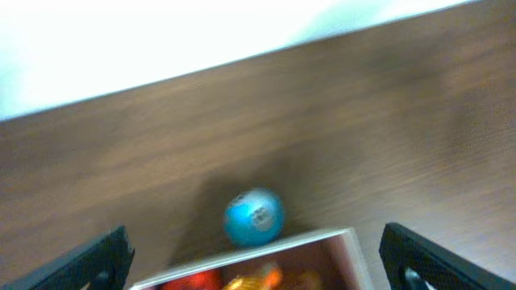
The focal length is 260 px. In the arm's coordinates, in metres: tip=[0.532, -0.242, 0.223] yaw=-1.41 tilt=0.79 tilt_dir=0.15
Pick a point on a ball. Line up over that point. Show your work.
Ball: at (264, 225)
Where the gripper would land: (254, 236)
Error right in the picture ≈ 0.010 m
Error up in the picture ≈ 0.012 m
Picture right, in the arm's axes = (cos(yaw), sin(yaw)) = (cos(-1.41), sin(-1.41)) = (0.160, -0.987)
Picture up, in the arm's axes = (-sin(yaw), cos(yaw)) = (0.987, 0.160)
Move = error right · picture right + error up · picture up = 0.010 · (0.160, -0.987) + 0.012 · (0.987, 0.160) = (0.013, -0.008) m
Target = tip + move = (0.532, -0.242) + (0.013, -0.008) = (0.545, -0.250) m
Distance to move = √(0.013² + (-0.008)²) = 0.015 m
Already lined up (within 0.02 m)? 0.015 < 0.02, so yes
